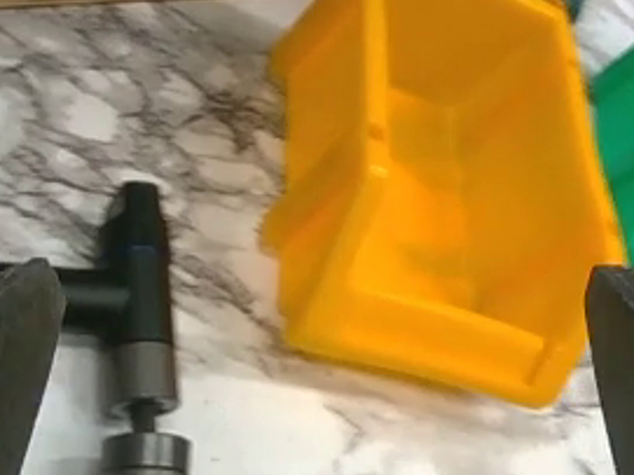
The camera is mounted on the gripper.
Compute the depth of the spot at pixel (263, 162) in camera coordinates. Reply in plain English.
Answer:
The distance from the camera to the spot at pixel (263, 162) is 38.3 centimeters.
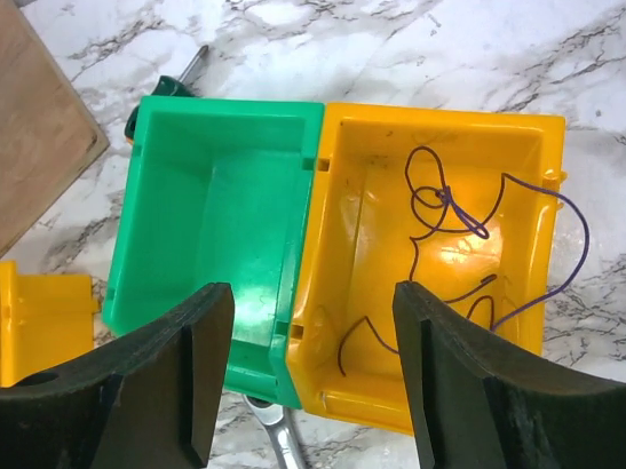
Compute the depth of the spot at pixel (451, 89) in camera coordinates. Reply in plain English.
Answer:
The distance from the camera to the spot at pixel (451, 89) is 30.1 centimeters.
